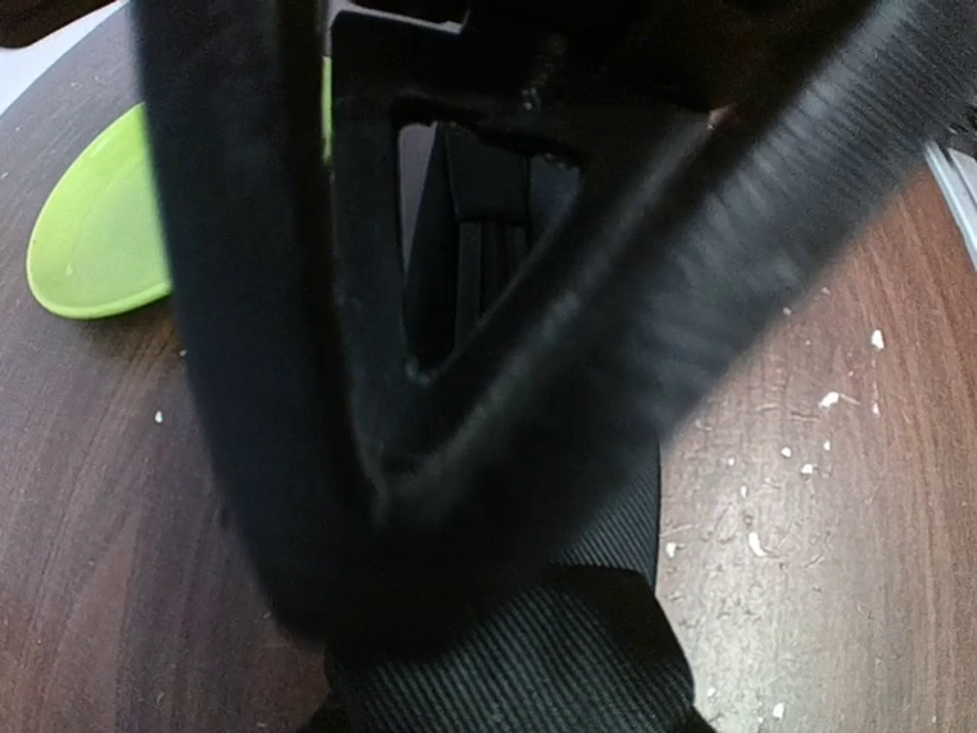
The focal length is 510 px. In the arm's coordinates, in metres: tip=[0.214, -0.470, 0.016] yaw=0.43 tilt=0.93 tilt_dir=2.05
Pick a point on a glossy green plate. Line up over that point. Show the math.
Glossy green plate: pixel (96, 258)
Going straight down, the gripper lands at: (508, 648)
Offset right in the image ≈ -0.162 m
Offset up in the image ≈ 0.117 m
Image right, in the arm's axes = (cos(yaw), sin(yaw)) = (cos(0.43), sin(0.43)) = (0.909, 0.417)
Image up, in the arm's axes = (-sin(yaw), cos(yaw)) = (-0.417, 0.909)
Move = offset right × image right + offset up × image up = -0.162 × (0.909, 0.417) + 0.117 × (-0.417, 0.909) = (-0.196, 0.039) m
Target = tip + move = (0.214, -0.470) + (-0.196, 0.039) = (0.018, -0.431) m
Length of the move = √((-0.196)² + 0.039²) = 0.200 m
Lined up to begin with (within 0.02 m)? 0.200 ≥ 0.02, so no
